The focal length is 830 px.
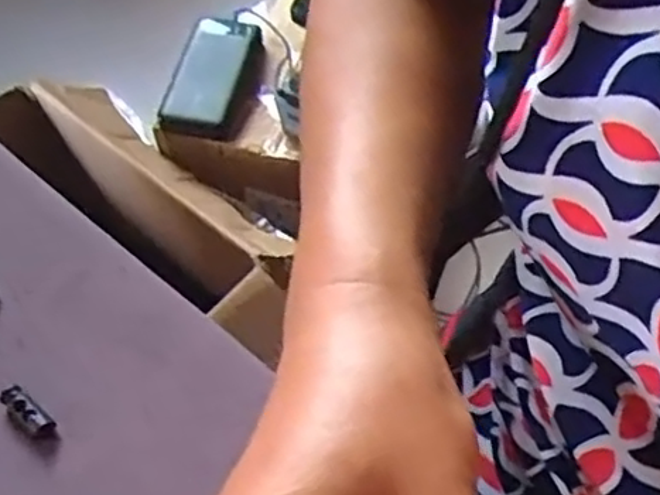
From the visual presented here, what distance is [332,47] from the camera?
317 millimetres

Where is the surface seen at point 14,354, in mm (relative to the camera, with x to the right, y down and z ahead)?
(-126, 43, 344)

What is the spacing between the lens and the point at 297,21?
97.5cm

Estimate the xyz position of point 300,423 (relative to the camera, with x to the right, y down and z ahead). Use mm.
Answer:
(-7, 44, 208)

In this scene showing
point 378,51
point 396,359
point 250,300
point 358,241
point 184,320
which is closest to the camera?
point 396,359

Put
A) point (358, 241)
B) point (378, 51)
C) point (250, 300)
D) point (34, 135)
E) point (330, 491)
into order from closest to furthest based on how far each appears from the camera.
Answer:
point (330, 491) < point (358, 241) < point (378, 51) < point (250, 300) < point (34, 135)

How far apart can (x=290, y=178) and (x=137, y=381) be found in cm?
55.4

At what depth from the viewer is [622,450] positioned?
26.0 centimetres

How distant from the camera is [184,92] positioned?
0.889 m

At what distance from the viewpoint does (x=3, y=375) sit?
33.8 centimetres

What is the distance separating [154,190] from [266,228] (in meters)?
0.114

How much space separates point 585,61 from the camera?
213 mm

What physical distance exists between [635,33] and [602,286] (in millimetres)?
68

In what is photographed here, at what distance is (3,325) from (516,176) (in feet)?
0.736

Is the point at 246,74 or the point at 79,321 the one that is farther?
the point at 246,74

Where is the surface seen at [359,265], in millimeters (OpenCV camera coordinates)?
(9, 5, 244)

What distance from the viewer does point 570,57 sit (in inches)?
8.54

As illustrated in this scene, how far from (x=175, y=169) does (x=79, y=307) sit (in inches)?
21.15

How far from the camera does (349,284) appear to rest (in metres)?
0.239

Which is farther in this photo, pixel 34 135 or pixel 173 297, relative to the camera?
pixel 34 135

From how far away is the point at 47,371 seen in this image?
34.0cm

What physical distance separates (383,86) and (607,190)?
111 millimetres

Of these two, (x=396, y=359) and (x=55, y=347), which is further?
(x=55, y=347)
